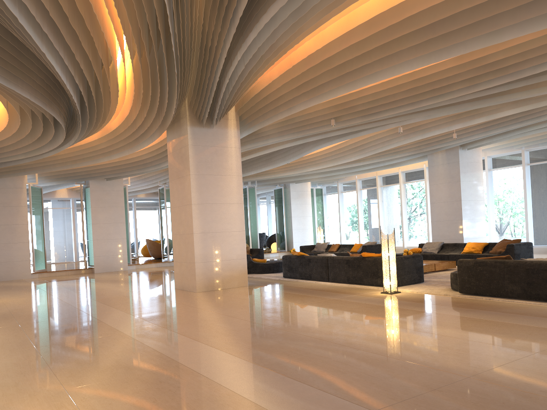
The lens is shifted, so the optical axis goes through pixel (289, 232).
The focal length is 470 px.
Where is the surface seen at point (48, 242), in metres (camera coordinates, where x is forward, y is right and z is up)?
(23.95, -12.21, -0.52)

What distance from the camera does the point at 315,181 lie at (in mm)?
24543

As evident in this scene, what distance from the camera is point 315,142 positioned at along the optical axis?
13614 mm

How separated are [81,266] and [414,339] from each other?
59.3 feet

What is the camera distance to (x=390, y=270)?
27.1ft

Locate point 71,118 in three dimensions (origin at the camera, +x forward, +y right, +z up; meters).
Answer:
(10.37, -4.77, 2.49)

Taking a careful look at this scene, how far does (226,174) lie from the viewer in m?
10.5

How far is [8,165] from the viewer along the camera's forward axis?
1363 centimetres

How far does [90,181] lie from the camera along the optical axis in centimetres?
1793

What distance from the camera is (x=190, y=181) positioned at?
10.00 m

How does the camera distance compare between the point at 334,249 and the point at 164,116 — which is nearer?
the point at 164,116

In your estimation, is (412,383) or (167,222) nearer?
(412,383)

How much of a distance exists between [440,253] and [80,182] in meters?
14.1

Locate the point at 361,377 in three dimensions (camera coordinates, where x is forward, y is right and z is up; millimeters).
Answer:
(3765, 572, -1152)

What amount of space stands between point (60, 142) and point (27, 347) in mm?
6844

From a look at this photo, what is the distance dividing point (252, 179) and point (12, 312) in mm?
13010

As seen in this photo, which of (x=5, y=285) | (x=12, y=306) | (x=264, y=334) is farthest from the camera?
(x=5, y=285)

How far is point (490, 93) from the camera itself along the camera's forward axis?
8.68 meters

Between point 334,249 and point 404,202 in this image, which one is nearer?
point 334,249

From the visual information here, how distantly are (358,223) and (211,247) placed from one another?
44.4ft

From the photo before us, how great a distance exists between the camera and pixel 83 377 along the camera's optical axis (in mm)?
4172

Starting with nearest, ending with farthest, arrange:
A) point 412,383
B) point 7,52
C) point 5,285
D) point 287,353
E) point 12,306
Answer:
point 412,383 < point 287,353 < point 7,52 < point 12,306 < point 5,285

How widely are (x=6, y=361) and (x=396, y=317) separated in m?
4.47
